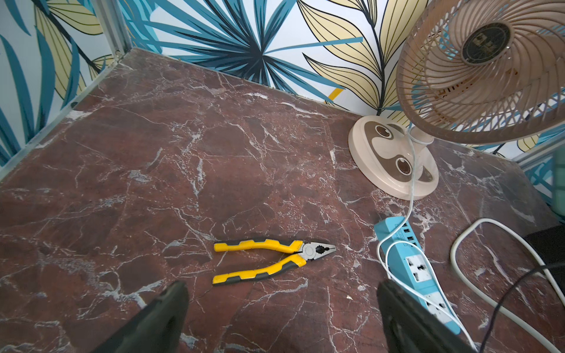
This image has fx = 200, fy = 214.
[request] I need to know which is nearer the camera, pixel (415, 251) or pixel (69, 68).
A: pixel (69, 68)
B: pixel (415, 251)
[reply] B
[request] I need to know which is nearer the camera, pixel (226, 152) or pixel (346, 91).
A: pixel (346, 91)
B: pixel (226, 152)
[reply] B
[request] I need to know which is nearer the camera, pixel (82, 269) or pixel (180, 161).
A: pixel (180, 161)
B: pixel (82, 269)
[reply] B
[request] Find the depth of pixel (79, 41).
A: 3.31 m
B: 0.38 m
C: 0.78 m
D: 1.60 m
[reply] B
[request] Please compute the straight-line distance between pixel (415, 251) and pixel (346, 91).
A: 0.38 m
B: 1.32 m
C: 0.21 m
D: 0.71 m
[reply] A
